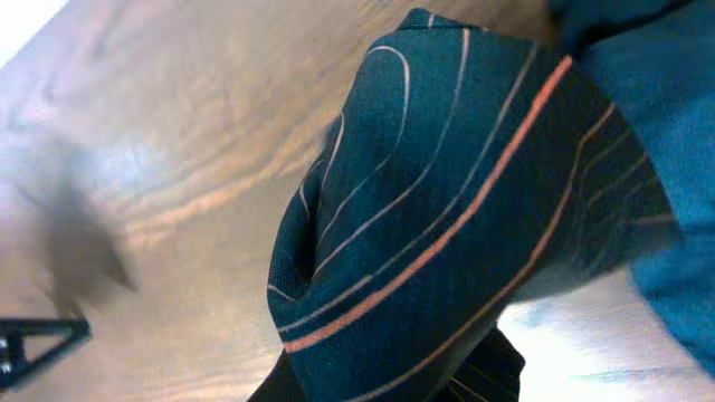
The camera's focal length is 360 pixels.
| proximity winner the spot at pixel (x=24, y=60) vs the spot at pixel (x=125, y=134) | The spot at pixel (x=125, y=134) |
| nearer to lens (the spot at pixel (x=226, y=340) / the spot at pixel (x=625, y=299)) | The spot at pixel (x=625, y=299) |
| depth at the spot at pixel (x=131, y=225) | 40.6 centimeters |
